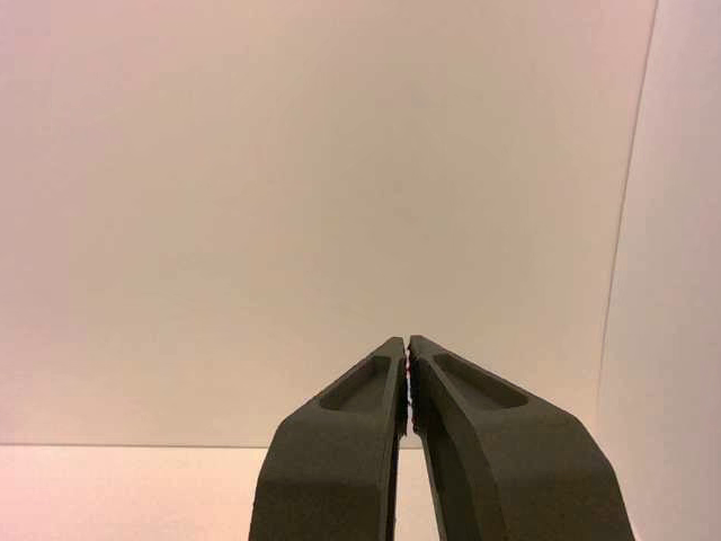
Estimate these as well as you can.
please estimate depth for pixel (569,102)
21.0 inches.
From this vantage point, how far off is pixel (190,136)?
21.5 inches.
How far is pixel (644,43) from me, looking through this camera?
20.5 inches.
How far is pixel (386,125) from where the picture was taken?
21.3 inches.
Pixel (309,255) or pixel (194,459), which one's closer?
Pixel (309,255).
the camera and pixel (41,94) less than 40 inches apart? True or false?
True.
